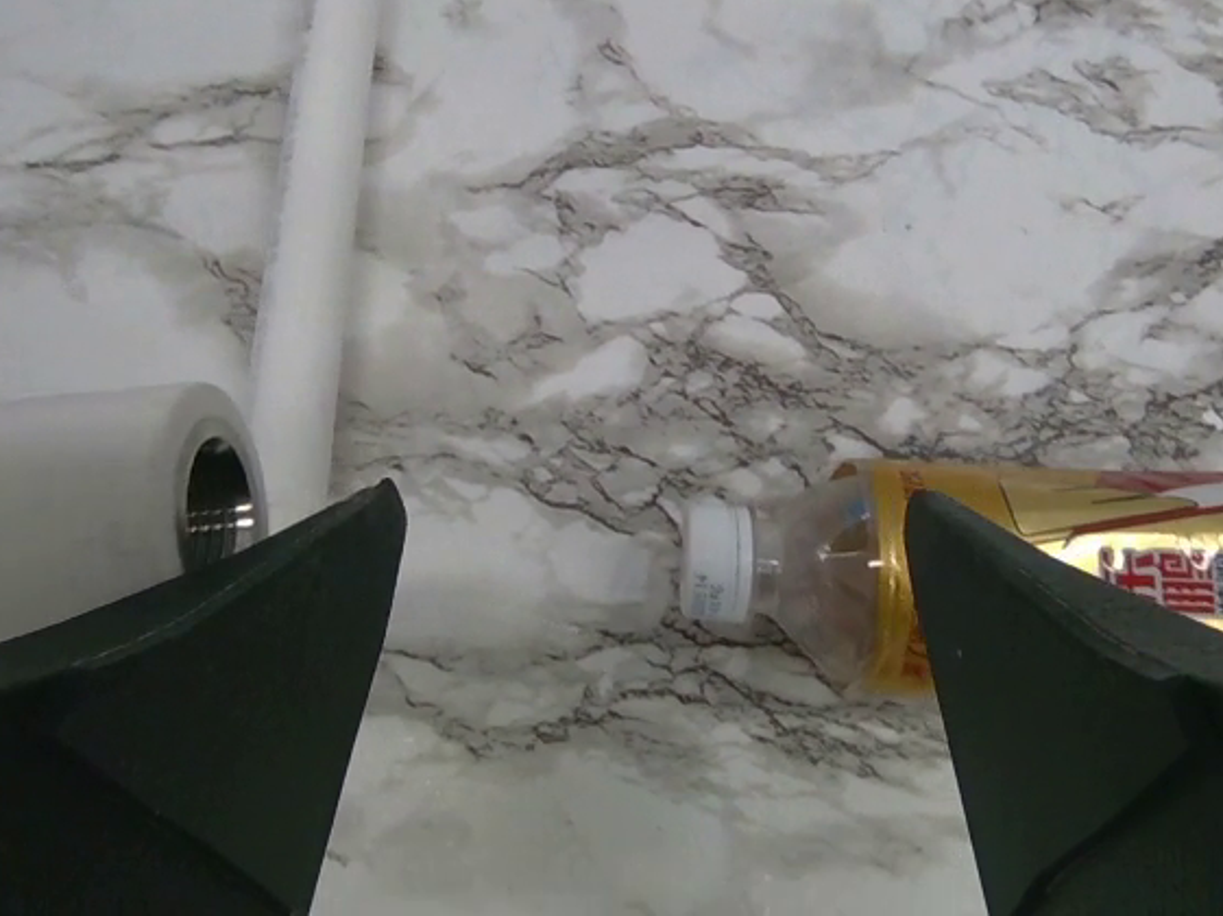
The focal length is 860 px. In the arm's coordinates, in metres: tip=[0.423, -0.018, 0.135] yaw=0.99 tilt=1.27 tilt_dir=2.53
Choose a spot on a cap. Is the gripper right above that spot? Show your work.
Cap: at (718, 533)
Spot straight below the gripper: (636, 614)
Offset right in the image ~ 0.020 m
Offset up in the image ~ 0.015 m
Image right, in the arm's axes = (cos(yaw), sin(yaw)) = (cos(0.99), sin(0.99)) = (0.549, 0.836)
Image up, in the arm's axes = (-sin(yaw), cos(yaw)) = (-0.836, 0.549)
Move = offset right * image right + offset up * image up = 0.020 * (0.549, 0.836) + 0.015 * (-0.836, 0.549) = (-0.002, 0.025) m
Goal = tip + move = (0.423, -0.018) + (-0.002, 0.025) = (0.421, 0.007) m
Length of the move = sqrt((-0.002)**2 + 0.025**2) = 0.025 m
Lined up (within 0.02 m)? 0.025 >= 0.02, so no
